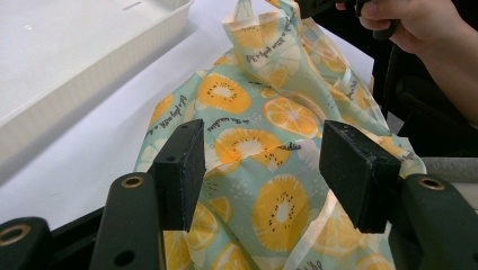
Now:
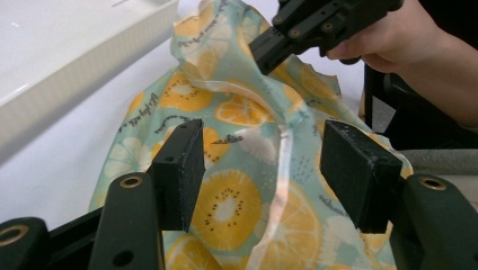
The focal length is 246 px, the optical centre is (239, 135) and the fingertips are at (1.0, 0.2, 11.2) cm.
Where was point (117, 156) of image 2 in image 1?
[150, 158]
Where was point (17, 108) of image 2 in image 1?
[27, 119]
